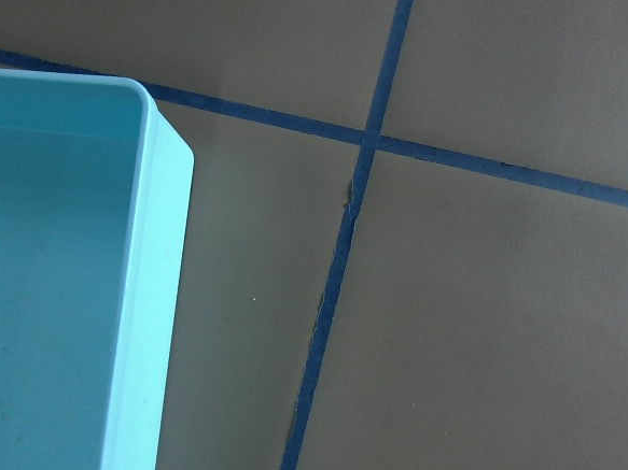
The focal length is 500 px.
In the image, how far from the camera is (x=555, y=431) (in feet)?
1.045

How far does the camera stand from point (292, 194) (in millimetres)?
334

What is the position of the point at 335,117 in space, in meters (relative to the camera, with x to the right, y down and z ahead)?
(0.014, -0.079, 0.334)

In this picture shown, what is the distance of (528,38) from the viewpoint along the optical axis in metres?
0.329

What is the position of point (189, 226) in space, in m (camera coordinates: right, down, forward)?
(-0.085, -0.006, 0.336)

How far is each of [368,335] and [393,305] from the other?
0.082 feet

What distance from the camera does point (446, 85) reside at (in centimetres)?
33.1

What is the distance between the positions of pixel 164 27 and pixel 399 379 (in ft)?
0.943

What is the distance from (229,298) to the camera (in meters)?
0.334

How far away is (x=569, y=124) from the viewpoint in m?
0.325

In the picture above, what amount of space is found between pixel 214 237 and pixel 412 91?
164mm

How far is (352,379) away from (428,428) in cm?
5.7

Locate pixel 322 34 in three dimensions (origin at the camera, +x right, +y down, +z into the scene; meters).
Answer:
(0.006, -0.136, 0.337)

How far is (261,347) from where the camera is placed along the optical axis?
331mm

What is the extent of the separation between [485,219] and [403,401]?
0.425 feet

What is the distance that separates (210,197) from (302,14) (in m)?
0.140

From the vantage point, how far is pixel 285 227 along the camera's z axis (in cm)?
33.3

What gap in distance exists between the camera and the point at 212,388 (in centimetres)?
33.2
